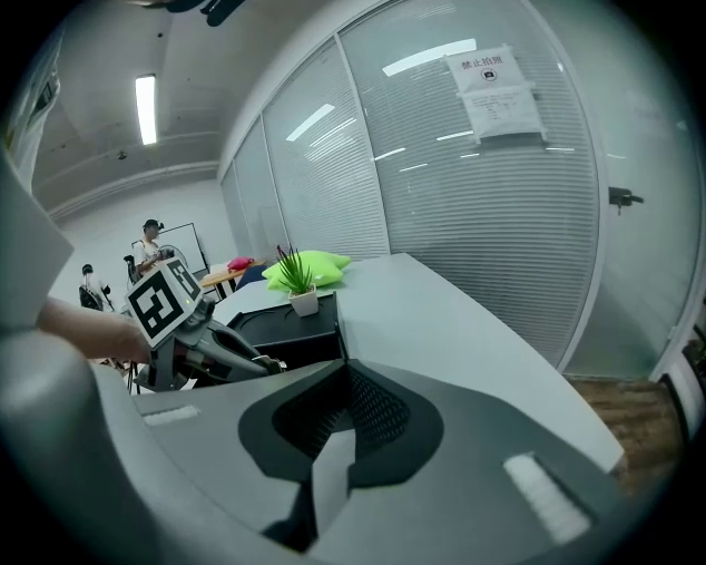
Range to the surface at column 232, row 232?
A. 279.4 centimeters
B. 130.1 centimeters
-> A
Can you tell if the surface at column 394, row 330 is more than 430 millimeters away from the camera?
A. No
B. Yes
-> A
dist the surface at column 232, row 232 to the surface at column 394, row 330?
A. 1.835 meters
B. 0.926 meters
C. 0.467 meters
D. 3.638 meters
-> D
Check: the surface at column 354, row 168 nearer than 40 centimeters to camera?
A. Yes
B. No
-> B
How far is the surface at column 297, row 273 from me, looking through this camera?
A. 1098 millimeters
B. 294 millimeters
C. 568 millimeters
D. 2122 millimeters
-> B
